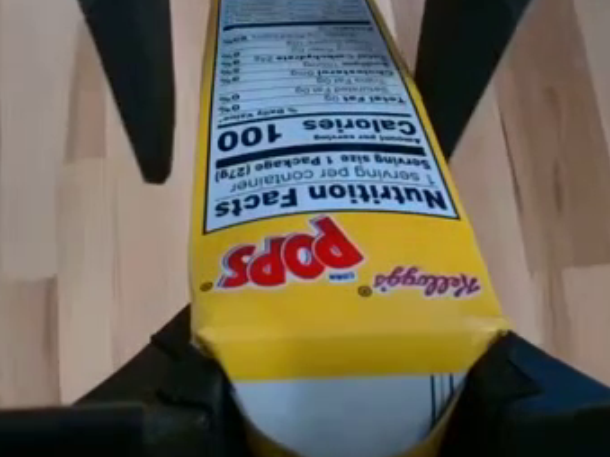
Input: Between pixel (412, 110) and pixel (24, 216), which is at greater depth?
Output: Pixel (24, 216).
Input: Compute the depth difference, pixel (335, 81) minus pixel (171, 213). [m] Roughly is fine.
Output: Roughly -0.23 metres.
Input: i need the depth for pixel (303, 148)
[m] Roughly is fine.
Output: Roughly 0.09 metres.
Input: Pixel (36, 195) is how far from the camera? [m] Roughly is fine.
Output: Roughly 0.36 metres.
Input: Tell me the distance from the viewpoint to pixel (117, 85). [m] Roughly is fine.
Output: Roughly 0.11 metres.
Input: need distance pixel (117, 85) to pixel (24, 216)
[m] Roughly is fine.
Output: Roughly 0.29 metres.
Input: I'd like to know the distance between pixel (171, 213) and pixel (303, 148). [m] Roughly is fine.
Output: Roughly 0.26 metres.
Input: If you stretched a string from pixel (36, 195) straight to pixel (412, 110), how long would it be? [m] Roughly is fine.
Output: Roughly 0.32 metres.
